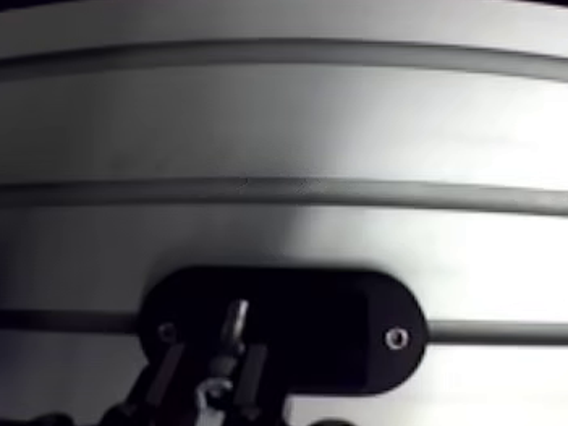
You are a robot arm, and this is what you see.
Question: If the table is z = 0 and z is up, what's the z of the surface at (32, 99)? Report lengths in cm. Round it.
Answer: 0 cm

